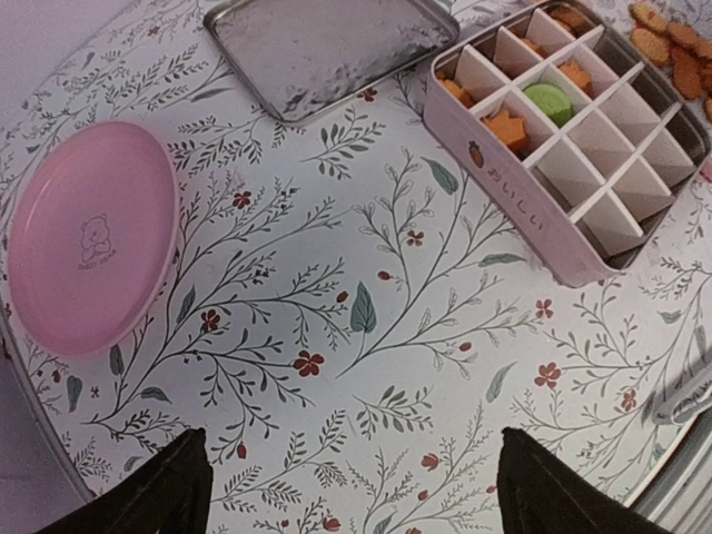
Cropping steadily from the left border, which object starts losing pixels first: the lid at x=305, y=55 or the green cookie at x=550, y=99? The lid.
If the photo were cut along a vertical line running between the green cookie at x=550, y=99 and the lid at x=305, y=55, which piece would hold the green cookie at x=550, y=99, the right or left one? Right.
